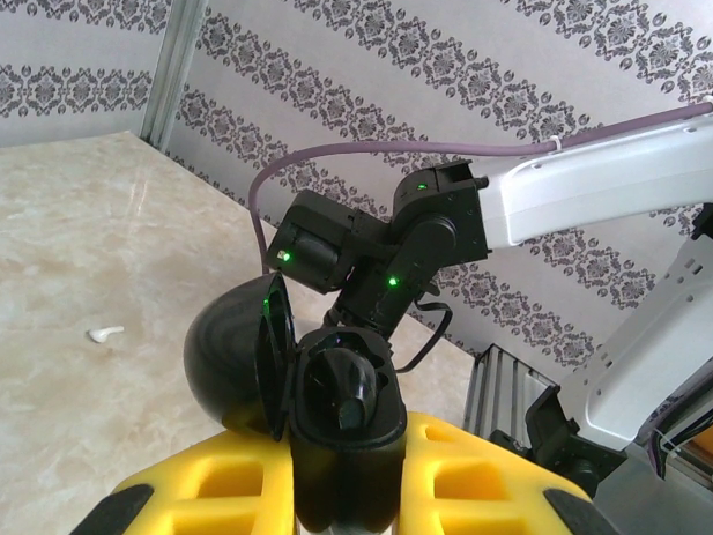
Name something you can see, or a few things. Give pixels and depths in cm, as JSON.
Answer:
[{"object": "white earbud", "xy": [103, 334], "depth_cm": 42.6}, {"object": "black charging case", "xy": [342, 454], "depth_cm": 6.8}]

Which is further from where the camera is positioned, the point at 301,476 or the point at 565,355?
the point at 565,355

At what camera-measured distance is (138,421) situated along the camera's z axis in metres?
0.382

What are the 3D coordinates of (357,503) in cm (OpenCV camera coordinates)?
(0.0, 3.8, 7.2)

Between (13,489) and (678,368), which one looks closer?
(13,489)

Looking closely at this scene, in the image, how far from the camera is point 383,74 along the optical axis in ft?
2.285

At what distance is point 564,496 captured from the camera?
0.062m

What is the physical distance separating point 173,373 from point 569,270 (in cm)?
58.4

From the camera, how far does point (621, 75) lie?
0.603 m

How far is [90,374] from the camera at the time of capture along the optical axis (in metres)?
0.394

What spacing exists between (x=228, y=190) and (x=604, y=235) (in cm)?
64.3

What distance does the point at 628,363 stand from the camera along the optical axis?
386 millimetres

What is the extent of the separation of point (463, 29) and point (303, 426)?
2.269ft

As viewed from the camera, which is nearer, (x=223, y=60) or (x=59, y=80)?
(x=59, y=80)

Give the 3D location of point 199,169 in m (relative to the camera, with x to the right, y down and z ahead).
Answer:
(-0.301, -0.188, 0.862)

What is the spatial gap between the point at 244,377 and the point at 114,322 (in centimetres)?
44.8

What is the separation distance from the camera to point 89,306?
1.487ft

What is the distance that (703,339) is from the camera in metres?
0.358
